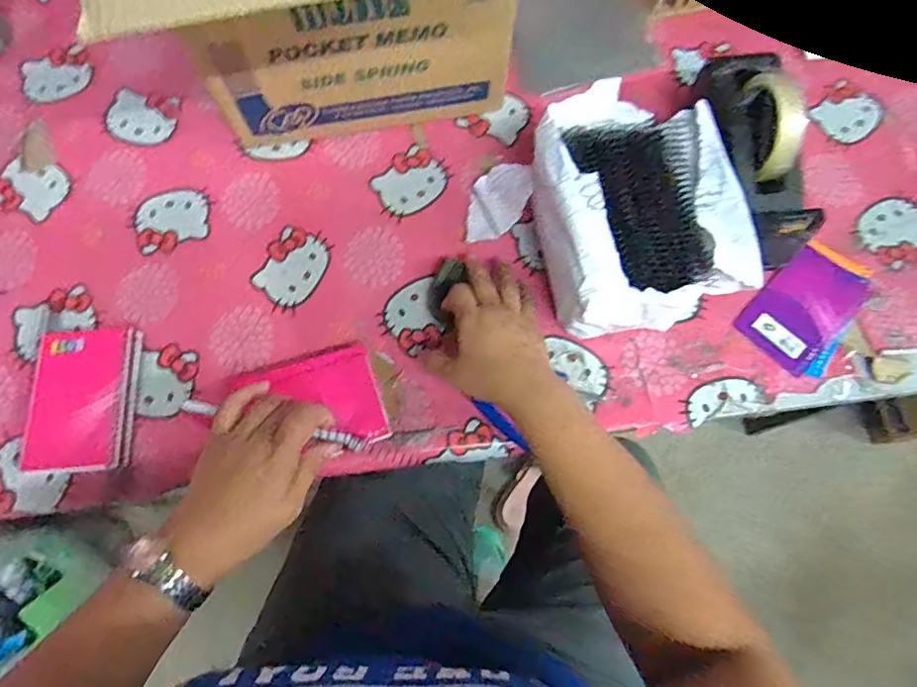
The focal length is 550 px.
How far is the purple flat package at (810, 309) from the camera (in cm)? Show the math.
Edges: (847, 258), (766, 354)
Real span ≈ 12.6 cm
Span in pixels = √((847 - 766)² + (354 - 258)²) = 126 px
Distance = focal length × real span / span in pixels = 550 × 12.6 / 126 = 55.0 cm
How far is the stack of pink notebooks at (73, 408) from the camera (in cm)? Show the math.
Edges: (80, 330), (80, 472)
Real span ≈ 13.4 cm
Span in pixels = 472 - 330 = 142 px
Distance = focal length × real span / span in pixels = 550 × 13.4 / 142 = 51.9 cm
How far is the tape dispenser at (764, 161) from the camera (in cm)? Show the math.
Edges: (710, 59), (796, 255)
Real span ≈ 21.3 cm
Span in pixels = √((796 - 710)² + (255 - 59)²) = 214 px
Distance = focal length × real span / span in pixels = 550 × 21.3 / 214 = 54.7 cm
